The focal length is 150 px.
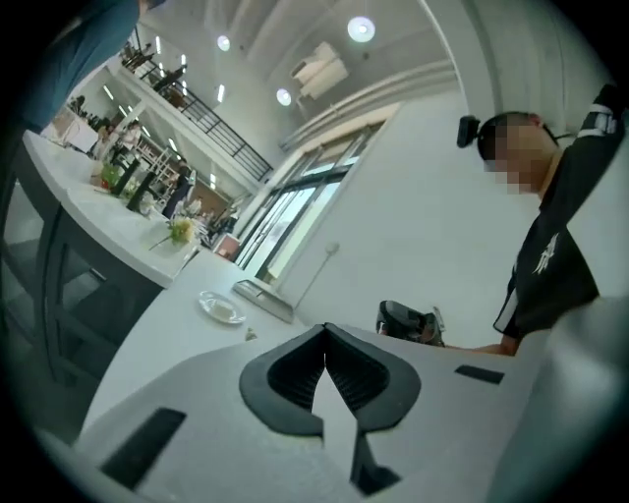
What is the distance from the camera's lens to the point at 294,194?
10.411 ft

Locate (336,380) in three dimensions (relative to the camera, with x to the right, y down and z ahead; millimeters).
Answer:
(12, 90, 86)

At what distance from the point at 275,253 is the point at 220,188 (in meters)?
4.64

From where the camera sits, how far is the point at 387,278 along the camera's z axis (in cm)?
76.0

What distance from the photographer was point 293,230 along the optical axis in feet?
7.42

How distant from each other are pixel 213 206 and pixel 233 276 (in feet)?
17.03

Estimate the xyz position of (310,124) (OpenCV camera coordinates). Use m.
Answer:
(-0.292, -4.036, 3.808)

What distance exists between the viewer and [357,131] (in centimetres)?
317.4

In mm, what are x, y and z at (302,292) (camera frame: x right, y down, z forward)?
(-124, 285, 1057)

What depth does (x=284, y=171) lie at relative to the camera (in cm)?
450.8

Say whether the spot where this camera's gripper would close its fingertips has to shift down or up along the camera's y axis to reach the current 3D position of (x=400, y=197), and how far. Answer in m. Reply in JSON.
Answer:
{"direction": "up", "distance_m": 0.454}

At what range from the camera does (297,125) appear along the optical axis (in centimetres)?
476.9

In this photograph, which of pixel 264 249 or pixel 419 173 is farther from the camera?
pixel 264 249

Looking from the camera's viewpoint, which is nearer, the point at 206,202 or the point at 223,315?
the point at 223,315

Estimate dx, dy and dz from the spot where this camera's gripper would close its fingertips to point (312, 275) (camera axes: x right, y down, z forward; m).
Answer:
(-0.062, 0.114, 0.982)

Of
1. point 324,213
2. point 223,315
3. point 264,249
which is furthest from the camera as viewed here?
point 264,249

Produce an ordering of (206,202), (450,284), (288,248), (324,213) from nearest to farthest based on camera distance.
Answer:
(450,284) → (324,213) → (288,248) → (206,202)

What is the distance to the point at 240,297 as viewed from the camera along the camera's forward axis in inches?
22.81

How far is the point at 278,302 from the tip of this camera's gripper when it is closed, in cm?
72.9

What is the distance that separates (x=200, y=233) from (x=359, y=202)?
398.4 centimetres

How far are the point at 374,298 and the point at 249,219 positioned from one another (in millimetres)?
4375

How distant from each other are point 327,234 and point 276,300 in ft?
2.23

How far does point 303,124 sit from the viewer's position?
4740 mm

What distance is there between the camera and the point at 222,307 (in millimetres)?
359

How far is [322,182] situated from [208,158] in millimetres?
4416

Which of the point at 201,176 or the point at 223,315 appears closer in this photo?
the point at 223,315

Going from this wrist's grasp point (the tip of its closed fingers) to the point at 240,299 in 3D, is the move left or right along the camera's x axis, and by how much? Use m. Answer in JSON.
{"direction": "left", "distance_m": 0.335}
